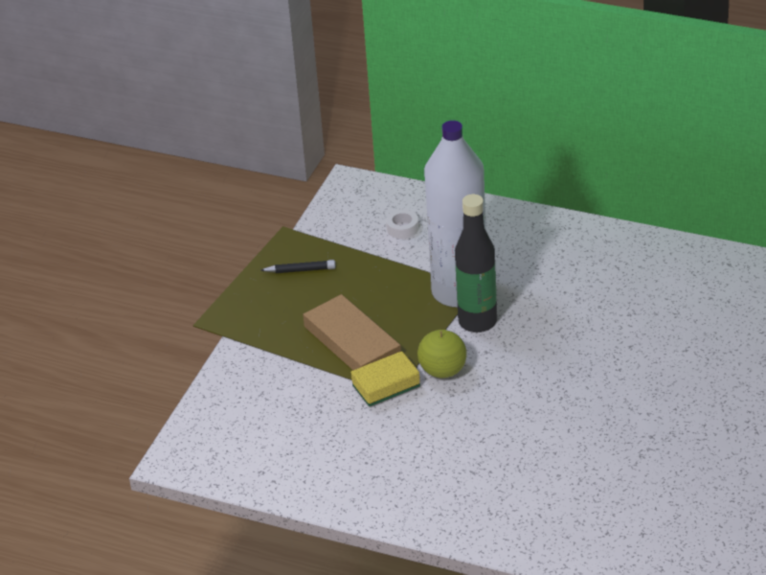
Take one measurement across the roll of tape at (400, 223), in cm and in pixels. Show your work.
Real size ≈ 5.1 cm
Edges: (386, 223), (417, 223)
Apparent size = 417 − 386 = 31 px
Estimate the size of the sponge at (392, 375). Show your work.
Real size ≈ 9.4 cm
Edges: (356, 390), (415, 367)
Apparent size = √((415 − 356)² + (390 − 367)²) = 63 px
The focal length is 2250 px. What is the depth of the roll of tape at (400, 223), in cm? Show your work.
Distance from the camera = focal length × real size ÷ apparent size = 2250 × 5.1 ÷ 31 = 370.2 cm
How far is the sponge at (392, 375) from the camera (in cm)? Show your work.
Distance from the camera = focal length × real size ÷ apparent size = 2250 × 9.4 ÷ 63 = 335.7 cm
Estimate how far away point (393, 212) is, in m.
3.617
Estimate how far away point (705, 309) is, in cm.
342.2
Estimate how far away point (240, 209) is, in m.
4.678
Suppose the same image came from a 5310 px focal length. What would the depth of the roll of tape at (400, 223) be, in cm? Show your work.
Distance from the camera = focal length × real size ÷ apparent size = 5310 × 5.1 ÷ 31 = 873.6 cm
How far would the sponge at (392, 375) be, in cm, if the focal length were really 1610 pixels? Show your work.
Distance from the camera = focal length × real size ÷ apparent size = 1610 × 9.4 ÷ 63 = 240.2 cm
